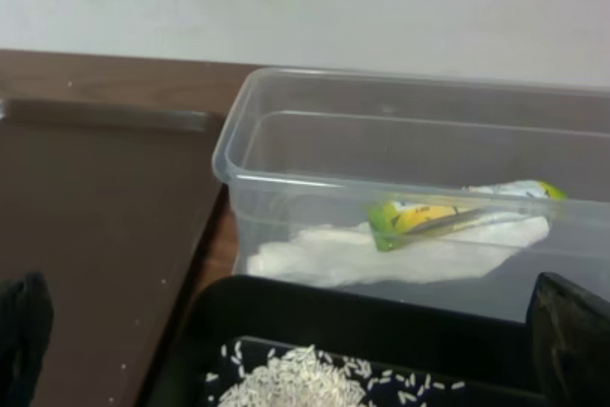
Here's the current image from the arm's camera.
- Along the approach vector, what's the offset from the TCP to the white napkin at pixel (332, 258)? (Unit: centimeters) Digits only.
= 17.2
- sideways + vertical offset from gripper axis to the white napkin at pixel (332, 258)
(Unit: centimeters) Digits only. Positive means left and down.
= (-3.0, 12.2)
